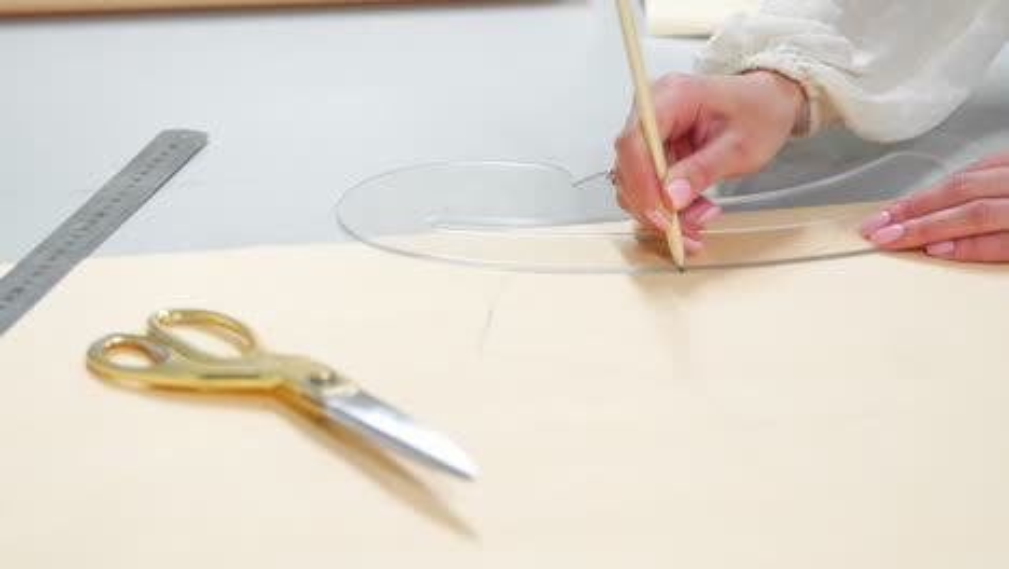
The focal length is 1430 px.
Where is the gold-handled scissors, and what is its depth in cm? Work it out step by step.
Pixel: (270, 378)
Opposite edges: (93, 343), (473, 464)
Size in pixels = √((473 - 93)² + (464 - 343)²) = 399 px
Real size ≈ 21.0 cm
Depth = focal length × real size / size in pixels = 1430 × 21.0 / 399 = 75.3 cm
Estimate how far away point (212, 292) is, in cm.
87.0
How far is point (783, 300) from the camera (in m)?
0.854
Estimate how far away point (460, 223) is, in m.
0.965
